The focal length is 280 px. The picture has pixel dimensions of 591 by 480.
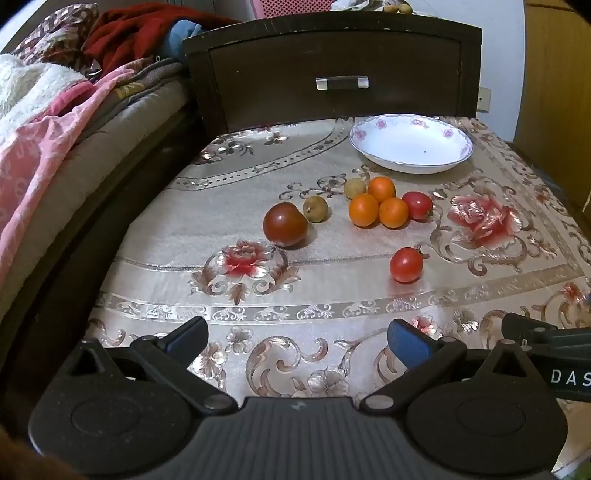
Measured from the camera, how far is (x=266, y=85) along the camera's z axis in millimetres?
414

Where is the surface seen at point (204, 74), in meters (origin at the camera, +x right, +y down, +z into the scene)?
(-0.169, -0.328, 0.396)

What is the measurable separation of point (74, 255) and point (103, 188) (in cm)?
9.4

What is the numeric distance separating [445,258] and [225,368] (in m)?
0.211

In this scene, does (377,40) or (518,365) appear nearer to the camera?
(518,365)

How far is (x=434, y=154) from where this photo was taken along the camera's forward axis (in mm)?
342

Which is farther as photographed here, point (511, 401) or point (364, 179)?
point (364, 179)

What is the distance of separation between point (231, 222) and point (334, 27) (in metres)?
0.360

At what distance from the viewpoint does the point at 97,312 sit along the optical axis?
0.216 meters

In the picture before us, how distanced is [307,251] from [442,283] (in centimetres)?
12.8

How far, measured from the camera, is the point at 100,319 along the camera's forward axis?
0.211 metres

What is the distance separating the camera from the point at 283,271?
0.810 ft

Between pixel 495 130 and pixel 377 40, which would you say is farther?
pixel 495 130

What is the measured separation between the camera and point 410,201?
0.259 metres

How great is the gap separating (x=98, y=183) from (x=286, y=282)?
245 mm

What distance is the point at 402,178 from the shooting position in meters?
0.323

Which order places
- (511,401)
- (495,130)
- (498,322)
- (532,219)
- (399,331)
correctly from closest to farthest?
(511,401)
(399,331)
(498,322)
(532,219)
(495,130)

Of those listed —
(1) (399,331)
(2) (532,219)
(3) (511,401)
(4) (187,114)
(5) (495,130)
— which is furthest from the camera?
(5) (495,130)

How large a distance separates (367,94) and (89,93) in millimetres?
455

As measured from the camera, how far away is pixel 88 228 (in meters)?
0.234

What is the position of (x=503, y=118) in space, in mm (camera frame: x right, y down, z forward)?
(749, -502, 698)

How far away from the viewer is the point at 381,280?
0.742 ft

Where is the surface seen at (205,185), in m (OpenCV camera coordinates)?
(-0.131, -0.100, 0.367)
